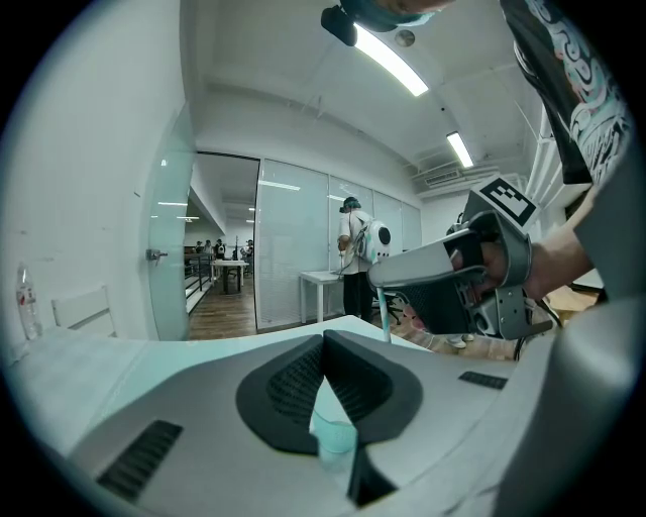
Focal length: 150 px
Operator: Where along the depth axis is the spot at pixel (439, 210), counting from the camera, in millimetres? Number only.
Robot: 3615
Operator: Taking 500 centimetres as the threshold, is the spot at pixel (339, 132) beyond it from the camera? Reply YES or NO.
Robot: NO.
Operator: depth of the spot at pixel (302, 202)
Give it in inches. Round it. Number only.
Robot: 81
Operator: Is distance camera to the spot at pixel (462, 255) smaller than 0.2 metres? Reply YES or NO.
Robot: YES.
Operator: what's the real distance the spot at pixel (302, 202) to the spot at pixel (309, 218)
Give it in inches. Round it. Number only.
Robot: 10
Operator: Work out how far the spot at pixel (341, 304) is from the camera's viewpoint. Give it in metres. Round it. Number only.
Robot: 2.34
